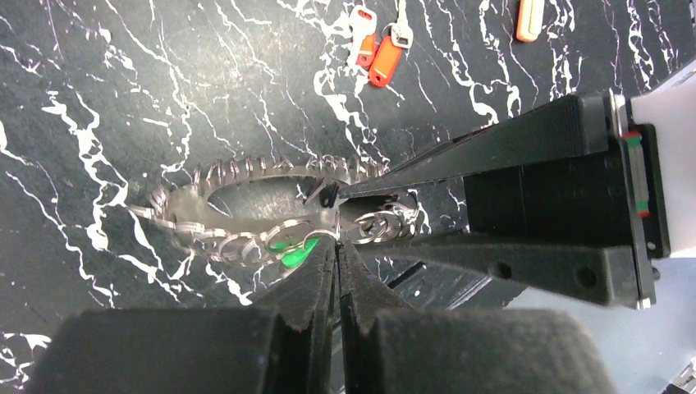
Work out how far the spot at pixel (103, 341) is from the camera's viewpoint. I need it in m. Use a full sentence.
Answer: Relative to the camera, the spot at pixel (103, 341) sits at a depth of 0.031 m.
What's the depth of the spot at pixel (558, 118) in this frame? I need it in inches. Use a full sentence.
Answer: Measured from the camera, the spot at pixel (558, 118) is 4.9 in away.
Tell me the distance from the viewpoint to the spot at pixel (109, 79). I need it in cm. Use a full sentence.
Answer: Looking through the camera, the spot at pixel (109, 79) is about 25.3 cm away.
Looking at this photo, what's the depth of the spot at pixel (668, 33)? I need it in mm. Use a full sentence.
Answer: In this image, the depth of the spot at pixel (668, 33) is roughly 475 mm.
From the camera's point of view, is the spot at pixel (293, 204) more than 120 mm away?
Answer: yep
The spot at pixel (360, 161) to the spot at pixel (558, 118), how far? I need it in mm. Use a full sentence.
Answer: The distance separating the spot at pixel (360, 161) and the spot at pixel (558, 118) is roughly 216 mm.
